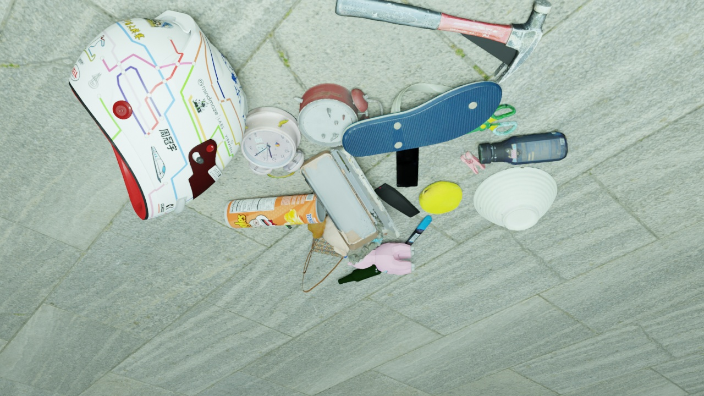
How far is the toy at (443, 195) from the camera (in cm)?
108.4
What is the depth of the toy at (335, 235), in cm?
113.0
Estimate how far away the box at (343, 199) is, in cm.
100.5
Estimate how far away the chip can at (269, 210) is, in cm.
109.1
